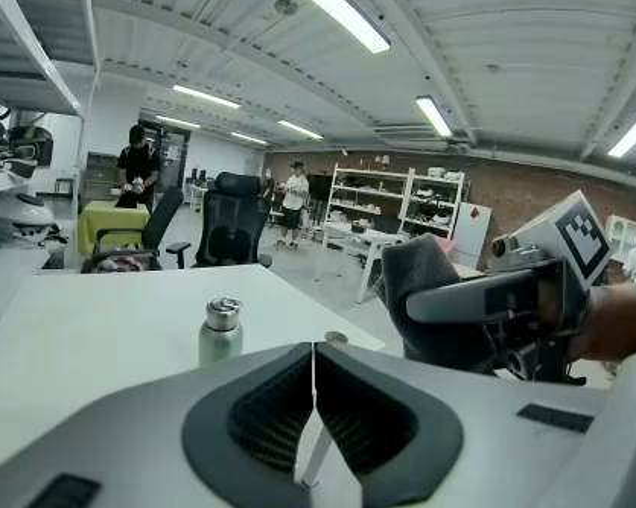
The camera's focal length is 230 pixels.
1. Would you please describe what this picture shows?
A gripper's camera looks over a white table with a bottle on it, while another gripper holds a grey cloth at the right and people stand among chairs and shelves in a large workshop.
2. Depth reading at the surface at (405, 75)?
8.0 feet.
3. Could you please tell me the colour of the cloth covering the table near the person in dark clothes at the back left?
Yellow-green
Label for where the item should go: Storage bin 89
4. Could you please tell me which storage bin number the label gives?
The label gives storage bin number 89.
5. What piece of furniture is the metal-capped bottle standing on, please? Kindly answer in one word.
Table
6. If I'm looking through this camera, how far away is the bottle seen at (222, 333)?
1.1 feet.
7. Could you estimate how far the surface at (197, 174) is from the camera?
16.5 feet.
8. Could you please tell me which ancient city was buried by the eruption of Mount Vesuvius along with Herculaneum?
The ancient city of Pompeii was buried along with Herculaneum.
